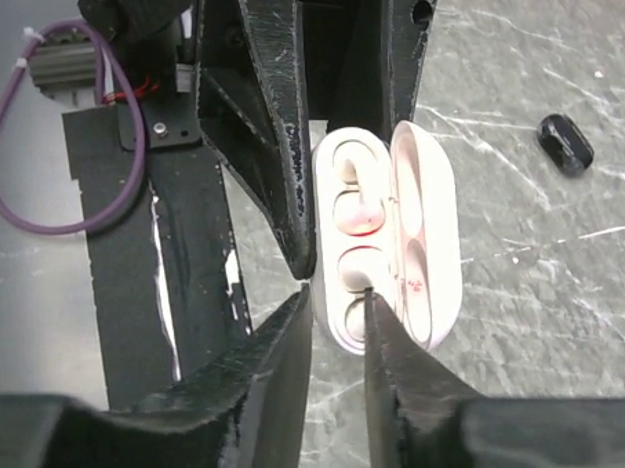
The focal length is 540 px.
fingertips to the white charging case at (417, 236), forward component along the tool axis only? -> 1.6cm
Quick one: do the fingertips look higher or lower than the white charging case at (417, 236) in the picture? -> Lower
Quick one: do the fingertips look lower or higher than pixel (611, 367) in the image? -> Higher
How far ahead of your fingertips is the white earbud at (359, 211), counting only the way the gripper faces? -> 2.5cm
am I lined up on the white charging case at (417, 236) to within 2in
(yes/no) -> Yes
